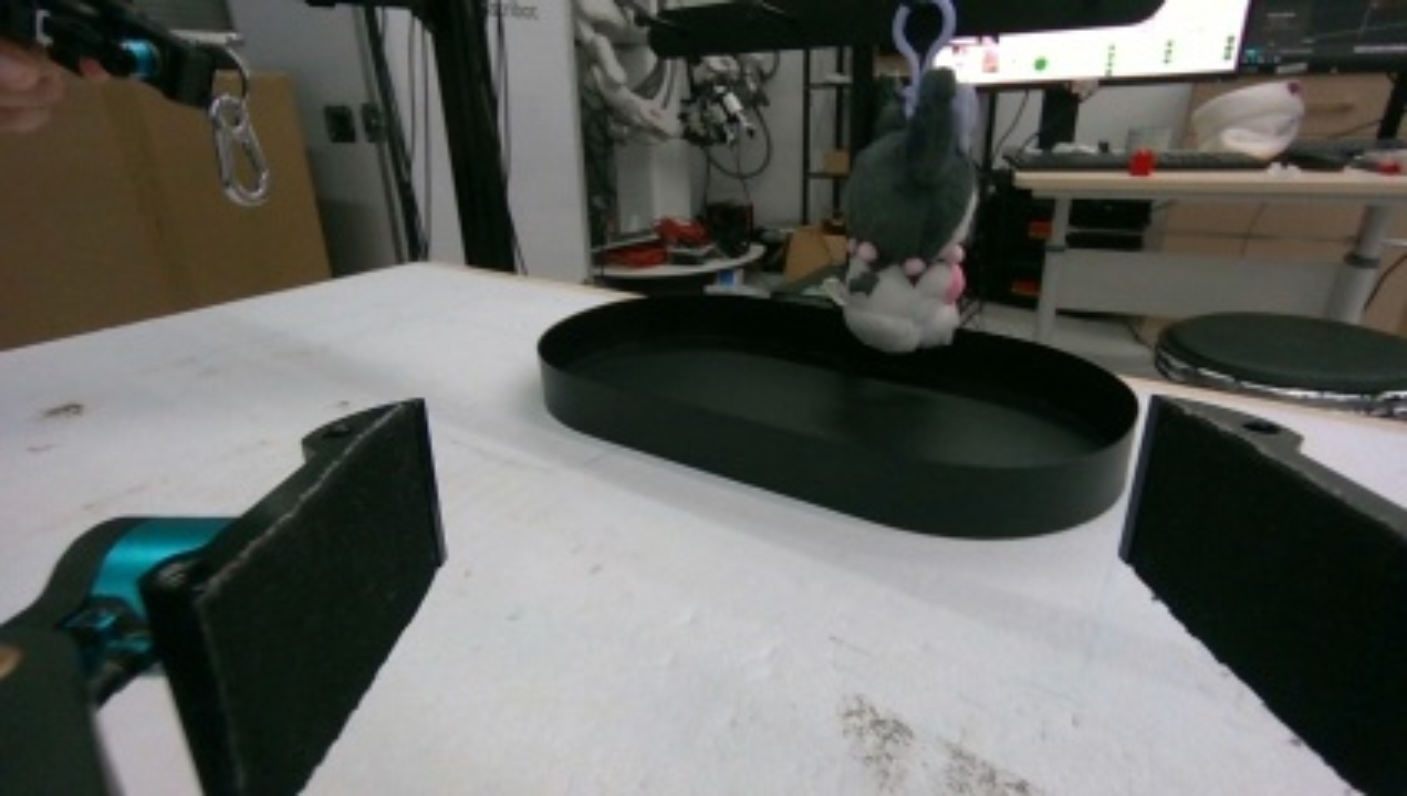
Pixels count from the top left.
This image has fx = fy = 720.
What size is the plush toy at (910, 190) along its longest edge (millimetres)?
About 112 mm.
The plush toy at (910, 190) — how wide is it in reality (millimetres)?
It measures about 55 mm.
